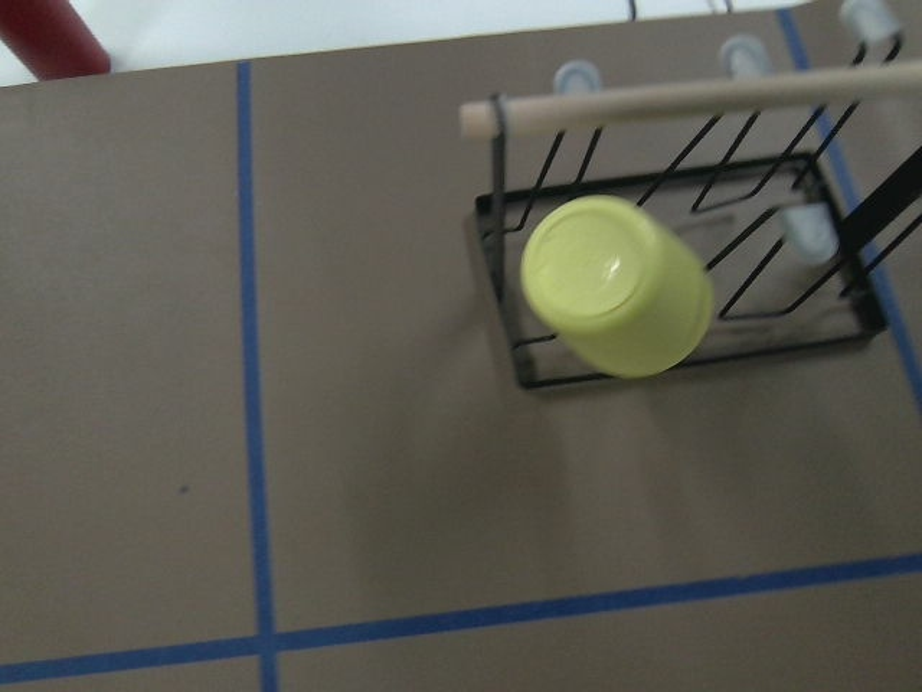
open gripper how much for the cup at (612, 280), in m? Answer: 0.061 m.
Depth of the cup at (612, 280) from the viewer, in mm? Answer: 258 mm.
